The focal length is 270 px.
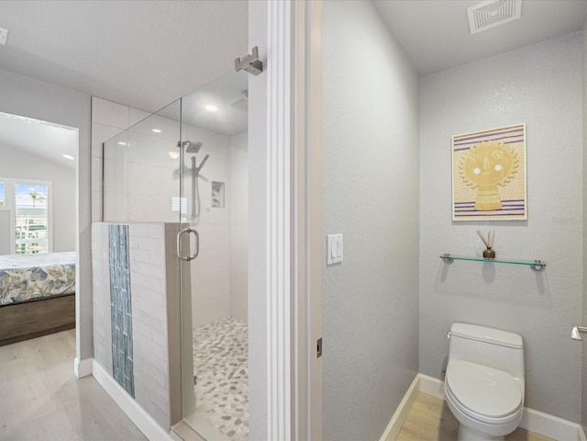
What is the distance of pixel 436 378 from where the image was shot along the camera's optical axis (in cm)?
201

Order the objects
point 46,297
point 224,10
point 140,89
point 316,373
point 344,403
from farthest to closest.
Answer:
point 46,297
point 140,89
point 224,10
point 344,403
point 316,373

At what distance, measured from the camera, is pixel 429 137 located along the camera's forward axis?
6.66 feet

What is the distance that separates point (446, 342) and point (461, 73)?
1.91m

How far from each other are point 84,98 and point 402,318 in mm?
3045

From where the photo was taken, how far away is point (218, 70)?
2064mm

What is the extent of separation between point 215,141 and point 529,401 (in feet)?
8.23

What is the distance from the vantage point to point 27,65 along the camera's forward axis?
1943 mm

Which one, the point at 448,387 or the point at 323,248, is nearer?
the point at 323,248

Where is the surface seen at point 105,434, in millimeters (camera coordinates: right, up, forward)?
(-1175, -1330, 1704)

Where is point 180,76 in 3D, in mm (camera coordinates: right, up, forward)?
(-884, 1120, 2133)

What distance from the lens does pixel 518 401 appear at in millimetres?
1340

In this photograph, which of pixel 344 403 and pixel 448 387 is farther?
pixel 448 387

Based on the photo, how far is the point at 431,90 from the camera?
2.02m

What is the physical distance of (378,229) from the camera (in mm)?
1382

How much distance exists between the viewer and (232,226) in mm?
1554

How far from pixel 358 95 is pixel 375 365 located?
1.29m

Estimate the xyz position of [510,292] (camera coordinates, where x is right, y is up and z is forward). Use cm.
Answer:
(140, -46, 176)

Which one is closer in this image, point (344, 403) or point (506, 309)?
point (344, 403)

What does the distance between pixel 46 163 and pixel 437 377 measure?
6.73 m

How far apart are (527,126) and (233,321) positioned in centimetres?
214

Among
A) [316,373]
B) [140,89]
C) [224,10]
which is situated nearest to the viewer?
[316,373]

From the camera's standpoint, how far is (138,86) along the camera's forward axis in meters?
2.26
